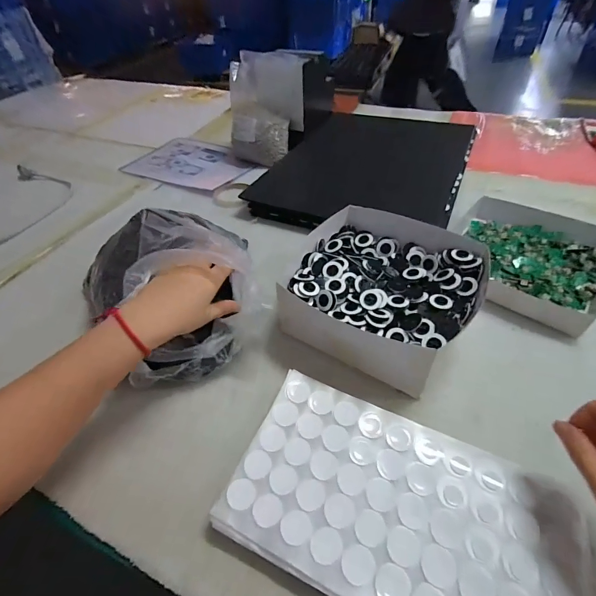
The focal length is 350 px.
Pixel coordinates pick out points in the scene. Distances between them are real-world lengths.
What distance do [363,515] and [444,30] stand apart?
7.382ft

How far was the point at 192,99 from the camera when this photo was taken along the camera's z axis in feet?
3.876

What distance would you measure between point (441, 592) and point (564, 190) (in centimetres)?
71.4

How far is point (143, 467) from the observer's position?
1.249 ft

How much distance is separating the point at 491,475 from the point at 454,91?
2.294 metres

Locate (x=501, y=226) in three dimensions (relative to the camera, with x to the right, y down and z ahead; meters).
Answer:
(0.353, -0.125, 0.605)

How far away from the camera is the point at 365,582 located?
280mm

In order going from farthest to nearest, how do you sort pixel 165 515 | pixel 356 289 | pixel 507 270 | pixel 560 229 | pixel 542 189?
pixel 542 189 → pixel 560 229 → pixel 507 270 → pixel 356 289 → pixel 165 515

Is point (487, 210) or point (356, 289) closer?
point (356, 289)

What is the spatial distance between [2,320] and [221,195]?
43.5cm

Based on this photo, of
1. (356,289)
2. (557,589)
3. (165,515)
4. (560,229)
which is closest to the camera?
(557,589)

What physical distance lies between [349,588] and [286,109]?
825 mm

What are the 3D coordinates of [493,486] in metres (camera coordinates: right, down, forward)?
(0.179, 0.172, 0.320)

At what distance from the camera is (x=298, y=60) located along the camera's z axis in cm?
73.3

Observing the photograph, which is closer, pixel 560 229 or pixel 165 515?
pixel 165 515

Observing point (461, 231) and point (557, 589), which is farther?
point (461, 231)

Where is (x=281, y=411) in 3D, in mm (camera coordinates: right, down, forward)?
(-18, 123, 378)

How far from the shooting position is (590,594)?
271 mm

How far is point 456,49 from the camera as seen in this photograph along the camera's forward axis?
225.1cm

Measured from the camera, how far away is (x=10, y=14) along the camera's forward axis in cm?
179.6

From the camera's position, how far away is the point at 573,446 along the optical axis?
27.5cm

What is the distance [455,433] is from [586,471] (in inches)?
4.70

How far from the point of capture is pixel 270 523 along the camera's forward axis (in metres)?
0.310
